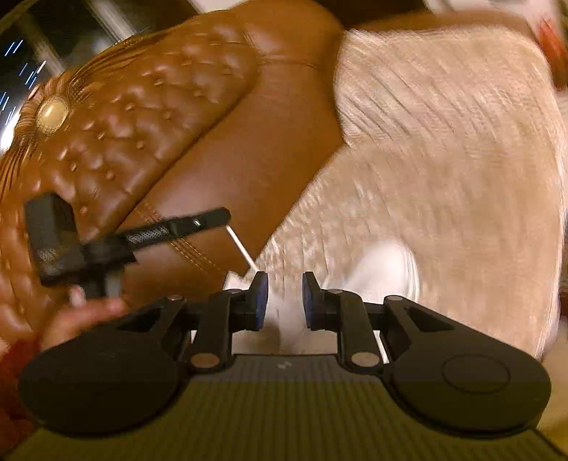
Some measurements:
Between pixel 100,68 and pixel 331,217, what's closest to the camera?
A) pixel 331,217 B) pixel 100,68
A)
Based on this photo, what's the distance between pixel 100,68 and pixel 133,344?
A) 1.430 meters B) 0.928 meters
B)
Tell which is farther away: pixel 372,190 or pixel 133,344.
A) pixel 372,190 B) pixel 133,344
A)
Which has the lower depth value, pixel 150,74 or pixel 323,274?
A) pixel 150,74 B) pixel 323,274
B)
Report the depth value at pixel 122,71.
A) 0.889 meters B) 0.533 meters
B)
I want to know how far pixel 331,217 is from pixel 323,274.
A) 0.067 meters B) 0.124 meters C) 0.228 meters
B)
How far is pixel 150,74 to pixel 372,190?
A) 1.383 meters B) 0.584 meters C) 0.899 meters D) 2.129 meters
B)
